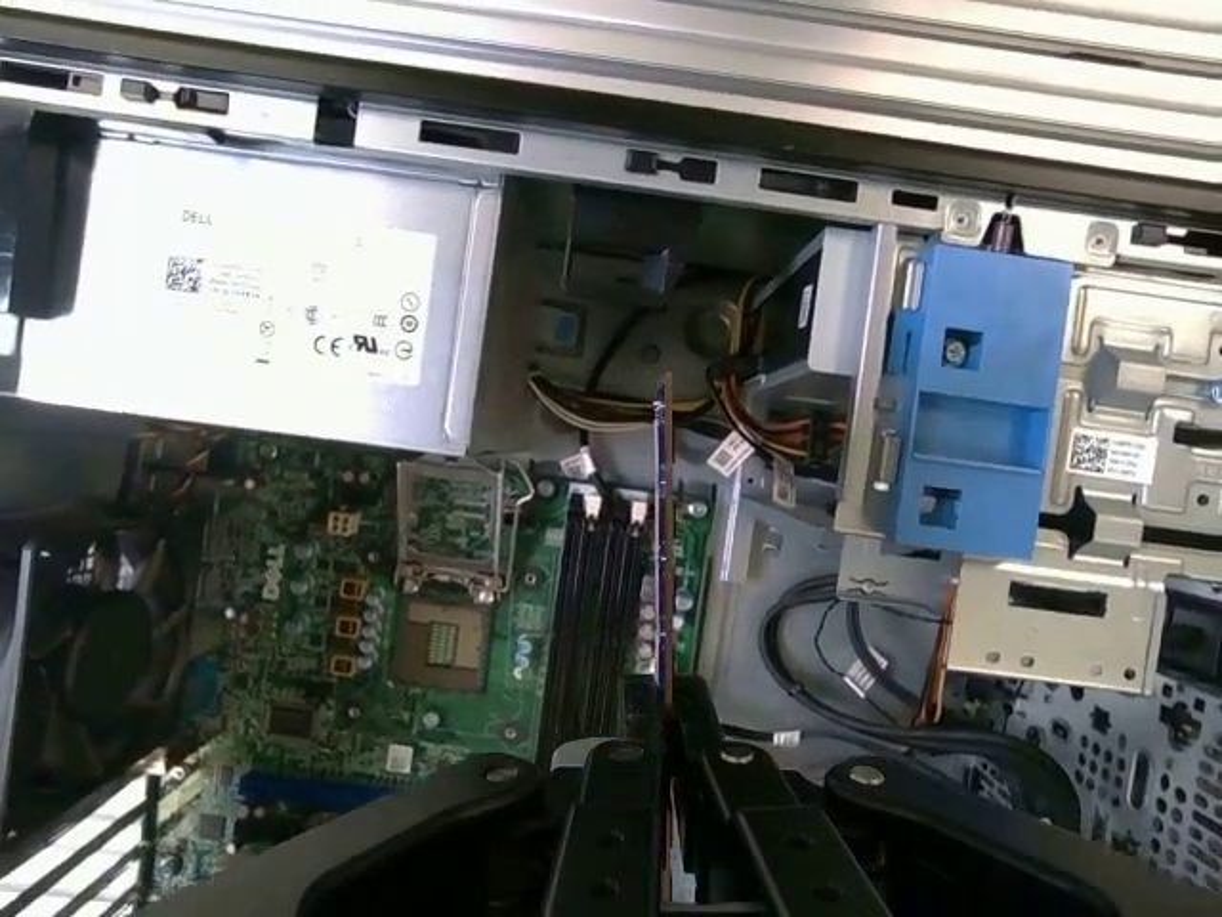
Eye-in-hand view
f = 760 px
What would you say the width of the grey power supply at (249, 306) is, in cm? 7.5 cm
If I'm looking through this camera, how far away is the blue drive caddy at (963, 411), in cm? 20.9 cm
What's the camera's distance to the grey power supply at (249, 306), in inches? 8.3 in
